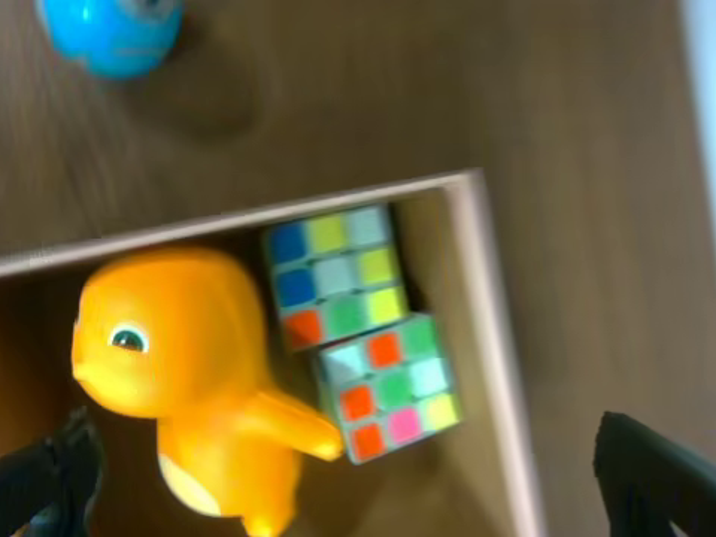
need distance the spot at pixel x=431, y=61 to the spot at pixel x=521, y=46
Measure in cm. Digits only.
6.7

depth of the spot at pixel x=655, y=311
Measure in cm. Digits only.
35.5

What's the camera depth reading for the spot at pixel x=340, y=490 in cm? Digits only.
28.1

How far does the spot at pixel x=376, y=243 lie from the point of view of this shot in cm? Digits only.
22.5

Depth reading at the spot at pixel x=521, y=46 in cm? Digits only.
32.0

